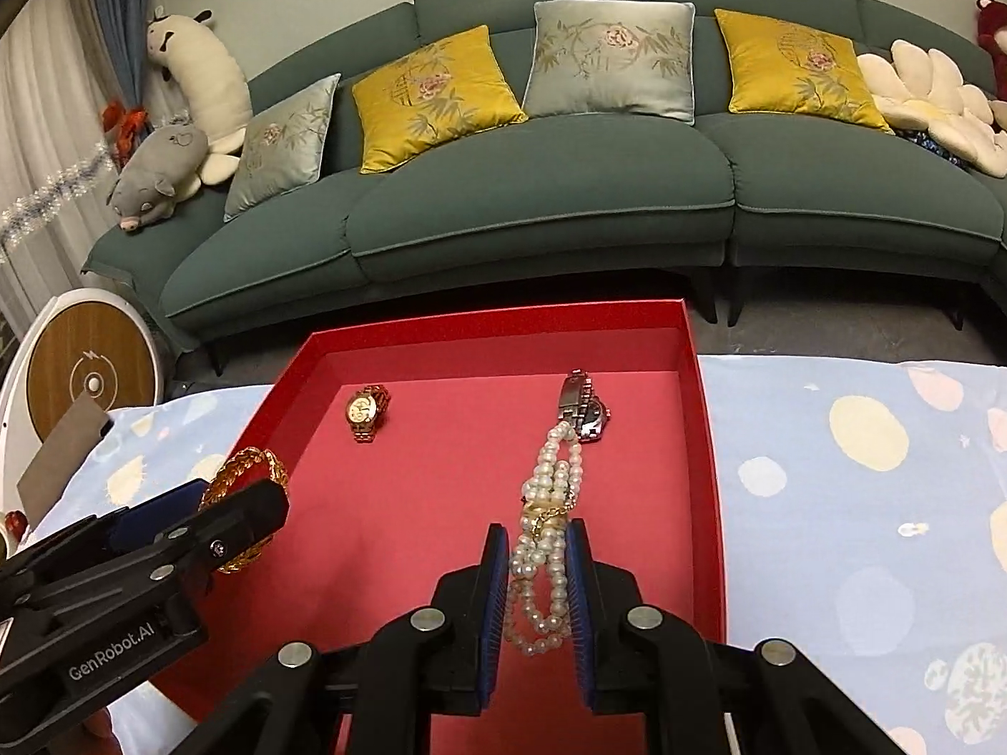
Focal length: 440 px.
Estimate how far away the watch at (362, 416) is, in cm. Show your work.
Physical size ≈ 3.5 cm
Opposite edges: (355, 440), (373, 385)
Apparent size = √((373 − 355)² + (440 − 385)²) = 58 px
Depth = focal length × physical size / apparent size = 440 × 3.5 / 58 = 26.6 cm
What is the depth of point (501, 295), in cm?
107.4
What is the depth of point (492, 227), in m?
0.68
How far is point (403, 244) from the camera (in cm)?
71.8
